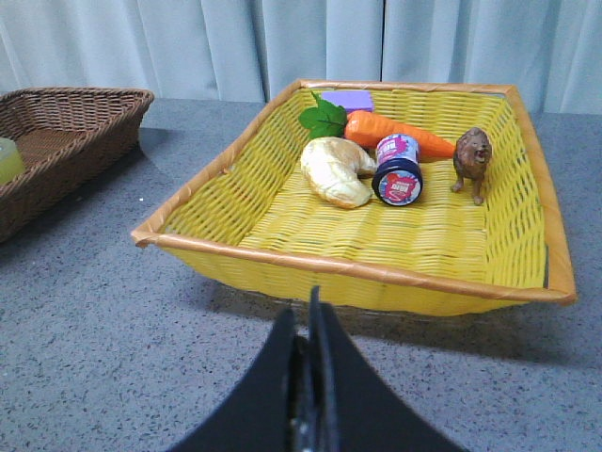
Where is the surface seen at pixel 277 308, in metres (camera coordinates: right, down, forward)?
(-0.016, 0.074, 0.368)

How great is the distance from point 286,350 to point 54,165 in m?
0.459

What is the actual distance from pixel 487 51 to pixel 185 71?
483mm

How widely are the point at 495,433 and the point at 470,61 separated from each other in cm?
55.7

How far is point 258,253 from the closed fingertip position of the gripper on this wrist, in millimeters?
192

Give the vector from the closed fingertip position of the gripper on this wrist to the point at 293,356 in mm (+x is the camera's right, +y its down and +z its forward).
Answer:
(-4, -5, -28)

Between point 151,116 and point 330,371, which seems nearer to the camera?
point 330,371

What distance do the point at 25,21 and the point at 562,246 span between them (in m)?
0.920

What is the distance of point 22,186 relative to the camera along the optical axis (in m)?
0.441

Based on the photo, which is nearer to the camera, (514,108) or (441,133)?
(514,108)

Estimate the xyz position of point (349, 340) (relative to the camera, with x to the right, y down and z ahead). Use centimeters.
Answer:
(1.0, 2.5, 9.4)

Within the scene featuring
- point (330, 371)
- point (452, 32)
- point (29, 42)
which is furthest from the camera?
point (29, 42)

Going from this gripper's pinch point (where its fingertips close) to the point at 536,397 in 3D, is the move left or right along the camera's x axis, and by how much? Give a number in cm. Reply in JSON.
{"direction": "right", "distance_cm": 14.5}

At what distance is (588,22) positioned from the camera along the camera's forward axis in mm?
607

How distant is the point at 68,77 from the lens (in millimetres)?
884

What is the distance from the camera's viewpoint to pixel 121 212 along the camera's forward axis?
506 mm

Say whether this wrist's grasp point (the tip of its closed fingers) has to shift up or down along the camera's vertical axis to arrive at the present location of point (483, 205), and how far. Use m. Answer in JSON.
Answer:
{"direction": "up", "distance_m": 0.041}

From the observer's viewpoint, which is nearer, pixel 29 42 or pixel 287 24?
pixel 287 24

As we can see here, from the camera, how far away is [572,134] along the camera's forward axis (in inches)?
24.30

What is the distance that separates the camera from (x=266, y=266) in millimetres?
313

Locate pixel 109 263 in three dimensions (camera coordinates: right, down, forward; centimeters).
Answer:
(-17.4, 4.4, 43.0)

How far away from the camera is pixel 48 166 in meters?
0.464

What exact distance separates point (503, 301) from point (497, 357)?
57mm

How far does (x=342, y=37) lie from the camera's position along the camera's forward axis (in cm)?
69.5

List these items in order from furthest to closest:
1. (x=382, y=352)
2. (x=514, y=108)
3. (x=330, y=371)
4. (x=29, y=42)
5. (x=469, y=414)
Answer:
(x=29, y=42) → (x=514, y=108) → (x=382, y=352) → (x=469, y=414) → (x=330, y=371)

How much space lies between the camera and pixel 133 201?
0.527m

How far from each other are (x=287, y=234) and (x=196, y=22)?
1.559ft
